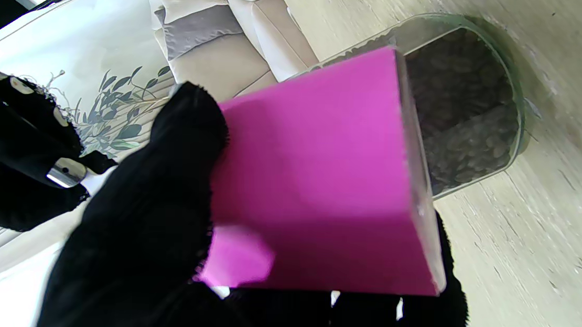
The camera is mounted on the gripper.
* **larger camera distance the spot at pixel 294,135 or the spot at pixel 95,77:** spot at pixel 95,77
* **farther one between the spot at pixel 172,23 and the spot at pixel 290,248:** spot at pixel 172,23
* **the spot at pixel 557,116 farther than the spot at pixel 431,287 by (millimetres):** 63
* **distance from camera to the spot at pixel 564,21 (millimetres):** 119
* **the spot at pixel 290,248 ↔ the spot at pixel 557,116 distance (millimetres):** 153
